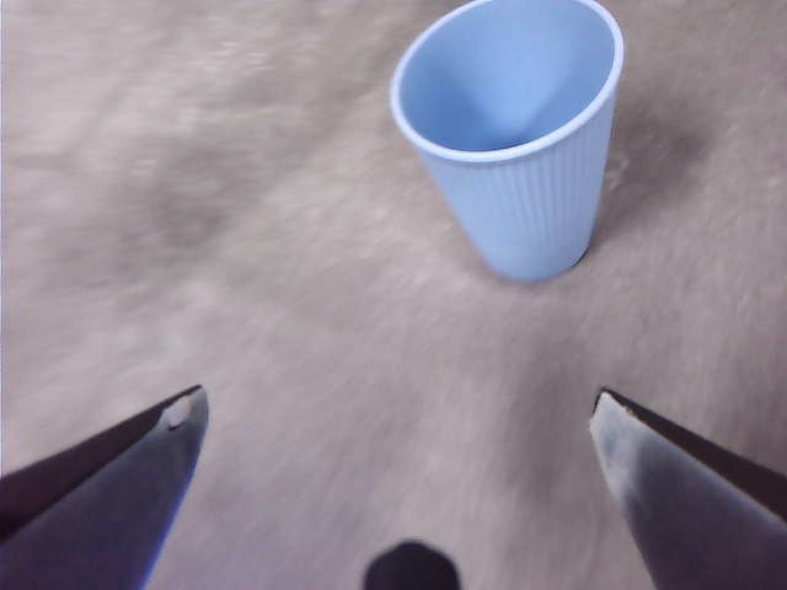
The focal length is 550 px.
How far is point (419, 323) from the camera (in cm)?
28.2
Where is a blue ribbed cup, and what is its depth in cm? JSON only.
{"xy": [504, 86], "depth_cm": 24.6}
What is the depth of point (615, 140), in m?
0.299
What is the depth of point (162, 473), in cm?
10.6
